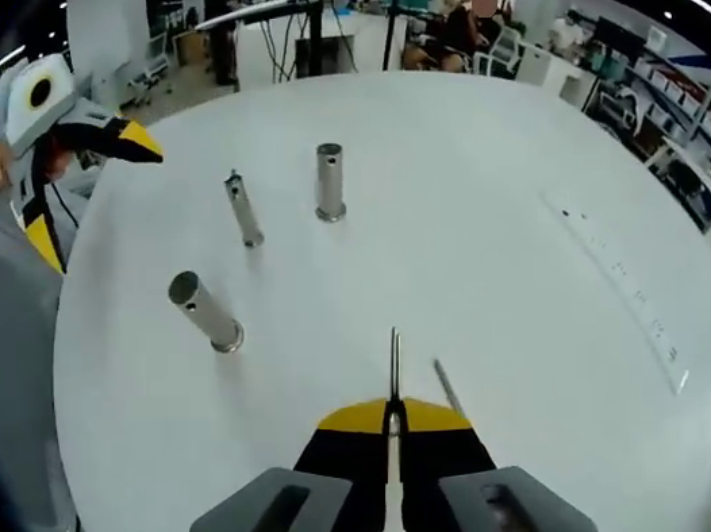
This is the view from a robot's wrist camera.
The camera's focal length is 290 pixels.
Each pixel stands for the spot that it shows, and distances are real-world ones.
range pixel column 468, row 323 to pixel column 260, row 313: 5.8 inches
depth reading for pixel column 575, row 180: 12.5 inches
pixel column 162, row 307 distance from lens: 7.5 inches
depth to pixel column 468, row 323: 7.4 inches
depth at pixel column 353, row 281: 8.2 inches
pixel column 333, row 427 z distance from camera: 3.3 inches
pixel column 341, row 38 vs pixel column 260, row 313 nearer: Pixel column 260, row 313
